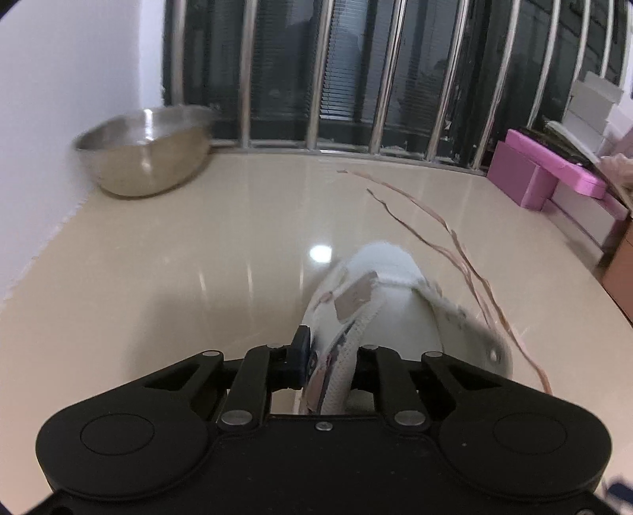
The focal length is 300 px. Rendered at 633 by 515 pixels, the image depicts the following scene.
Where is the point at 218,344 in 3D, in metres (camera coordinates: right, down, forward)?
(-0.084, 0.066, 0.213)

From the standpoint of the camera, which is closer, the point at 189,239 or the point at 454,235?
the point at 189,239

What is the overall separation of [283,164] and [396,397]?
19.00 inches

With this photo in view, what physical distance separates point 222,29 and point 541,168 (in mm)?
675

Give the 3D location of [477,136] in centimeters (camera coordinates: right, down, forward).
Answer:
(35.6, -28.7, 57.1)

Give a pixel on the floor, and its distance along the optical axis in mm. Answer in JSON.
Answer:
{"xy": [178, 258], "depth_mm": 283}

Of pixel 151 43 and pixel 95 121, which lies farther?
pixel 151 43

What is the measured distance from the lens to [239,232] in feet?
1.07

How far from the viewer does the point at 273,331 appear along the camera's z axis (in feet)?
0.75

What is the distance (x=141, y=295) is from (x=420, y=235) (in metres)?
0.33

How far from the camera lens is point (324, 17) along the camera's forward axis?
386 mm

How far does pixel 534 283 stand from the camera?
1.028 feet

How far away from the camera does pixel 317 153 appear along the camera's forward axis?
0.55 meters

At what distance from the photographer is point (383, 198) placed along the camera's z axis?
0.43 metres

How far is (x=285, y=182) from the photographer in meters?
0.44

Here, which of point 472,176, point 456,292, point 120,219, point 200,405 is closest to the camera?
point 200,405

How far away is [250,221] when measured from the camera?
13.67 inches

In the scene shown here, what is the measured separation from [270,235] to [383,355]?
256 mm
